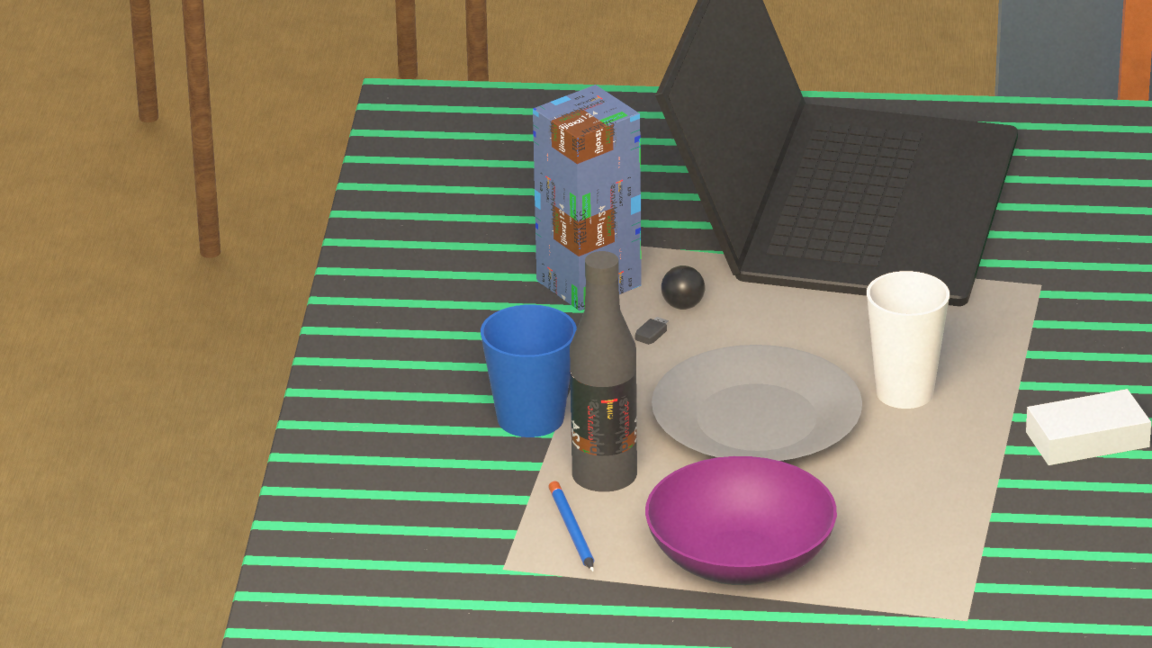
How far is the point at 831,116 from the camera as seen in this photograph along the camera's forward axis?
4.525 m

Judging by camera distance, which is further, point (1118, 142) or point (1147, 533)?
point (1118, 142)

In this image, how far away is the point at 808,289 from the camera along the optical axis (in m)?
4.268

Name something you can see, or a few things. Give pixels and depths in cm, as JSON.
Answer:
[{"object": "plate", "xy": [757, 402], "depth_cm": 409.5}, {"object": "box", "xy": [1088, 427], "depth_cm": 400.8}]

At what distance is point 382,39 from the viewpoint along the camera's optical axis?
634.7cm

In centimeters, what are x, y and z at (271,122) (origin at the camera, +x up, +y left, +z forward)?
(28.3, 42.9, 614.8)

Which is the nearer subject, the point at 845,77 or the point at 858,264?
the point at 858,264

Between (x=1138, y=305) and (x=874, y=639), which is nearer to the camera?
(x=874, y=639)

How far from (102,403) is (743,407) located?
1654 millimetres

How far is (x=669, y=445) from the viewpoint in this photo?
4.044 m

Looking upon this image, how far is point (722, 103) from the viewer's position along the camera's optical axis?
4.325 metres

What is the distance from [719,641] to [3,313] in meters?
2.156

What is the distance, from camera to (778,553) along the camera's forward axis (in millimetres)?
3892

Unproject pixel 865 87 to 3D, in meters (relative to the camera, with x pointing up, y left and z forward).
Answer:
(0.336, -0.412, 6.207)

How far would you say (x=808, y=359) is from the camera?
4129mm

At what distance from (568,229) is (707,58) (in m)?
0.246

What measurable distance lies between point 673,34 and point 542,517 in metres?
2.473

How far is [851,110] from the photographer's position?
453.6 cm
